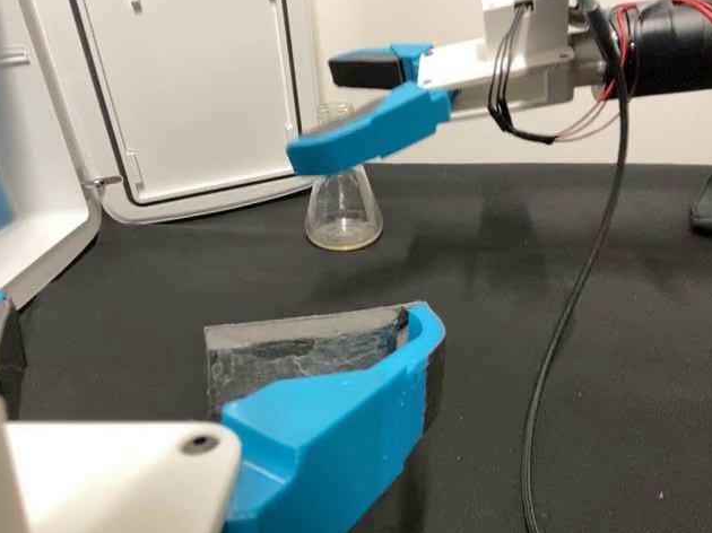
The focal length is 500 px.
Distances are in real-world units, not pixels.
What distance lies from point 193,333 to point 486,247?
0.277 metres

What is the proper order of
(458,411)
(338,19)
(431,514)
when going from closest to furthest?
1. (431,514)
2. (458,411)
3. (338,19)

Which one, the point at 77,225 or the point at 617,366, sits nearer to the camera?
the point at 617,366

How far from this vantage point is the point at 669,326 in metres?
0.361

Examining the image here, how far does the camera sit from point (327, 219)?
50.0 centimetres

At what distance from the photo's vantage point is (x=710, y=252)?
45.3 cm

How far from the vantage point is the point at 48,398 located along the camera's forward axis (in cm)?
33.5

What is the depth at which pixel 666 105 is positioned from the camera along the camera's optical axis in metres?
0.627

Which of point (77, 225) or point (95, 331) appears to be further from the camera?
point (77, 225)

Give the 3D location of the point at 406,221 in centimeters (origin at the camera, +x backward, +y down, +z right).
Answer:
(-55.2, -4.9, 5.5)

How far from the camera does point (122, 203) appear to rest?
22.48 inches

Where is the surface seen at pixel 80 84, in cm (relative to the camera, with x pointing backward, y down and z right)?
(-51.0, -18.2, -27.4)

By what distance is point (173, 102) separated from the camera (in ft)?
1.824

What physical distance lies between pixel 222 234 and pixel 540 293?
0.335m

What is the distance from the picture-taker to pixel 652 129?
64.2 centimetres

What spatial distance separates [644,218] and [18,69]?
63.0 cm

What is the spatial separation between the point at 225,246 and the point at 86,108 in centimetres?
19.7

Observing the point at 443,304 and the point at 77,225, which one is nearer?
the point at 443,304

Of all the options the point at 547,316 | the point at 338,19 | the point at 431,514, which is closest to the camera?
the point at 431,514

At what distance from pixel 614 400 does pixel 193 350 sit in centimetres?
27.9

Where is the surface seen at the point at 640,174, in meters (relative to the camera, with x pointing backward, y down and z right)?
(-0.632, -0.113, 0.350)

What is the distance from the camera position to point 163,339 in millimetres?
385

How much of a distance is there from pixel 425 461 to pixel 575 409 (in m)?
0.097
